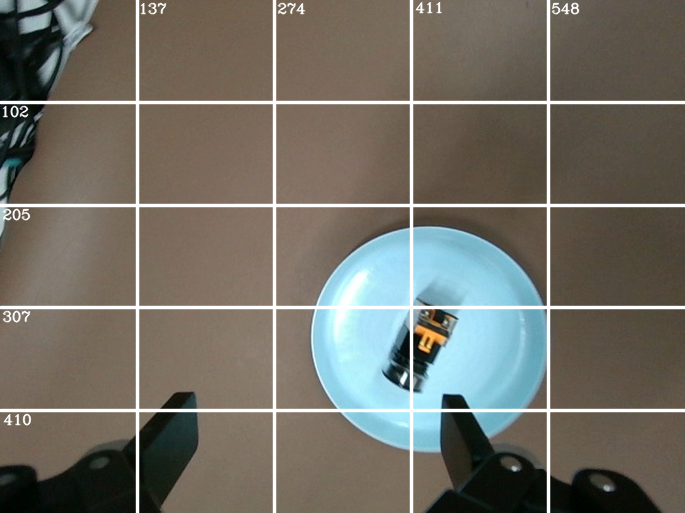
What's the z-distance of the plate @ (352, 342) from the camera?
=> 34.5 centimetres.
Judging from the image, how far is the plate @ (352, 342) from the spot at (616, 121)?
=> 26.2 centimetres.
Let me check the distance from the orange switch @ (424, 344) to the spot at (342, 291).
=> 7.8 centimetres.
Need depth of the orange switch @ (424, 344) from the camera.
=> 30.6 centimetres.
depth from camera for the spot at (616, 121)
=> 30.4 centimetres.
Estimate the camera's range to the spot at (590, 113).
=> 30.5 centimetres.
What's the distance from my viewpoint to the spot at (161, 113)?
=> 34.8 centimetres.
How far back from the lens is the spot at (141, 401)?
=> 38.8 centimetres.
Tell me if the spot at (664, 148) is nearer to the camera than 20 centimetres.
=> No.
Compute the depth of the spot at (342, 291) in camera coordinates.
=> 33.8 centimetres.
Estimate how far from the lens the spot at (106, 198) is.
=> 36.5 centimetres.
